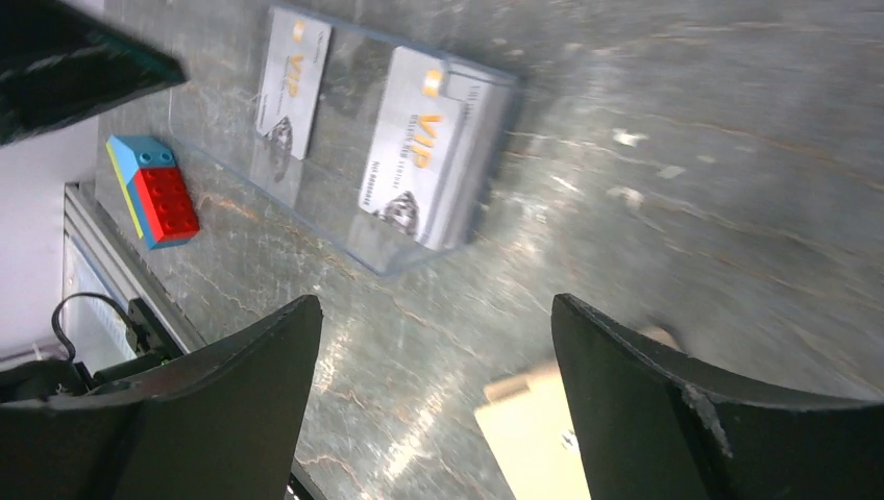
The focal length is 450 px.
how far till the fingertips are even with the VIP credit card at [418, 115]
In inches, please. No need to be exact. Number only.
4

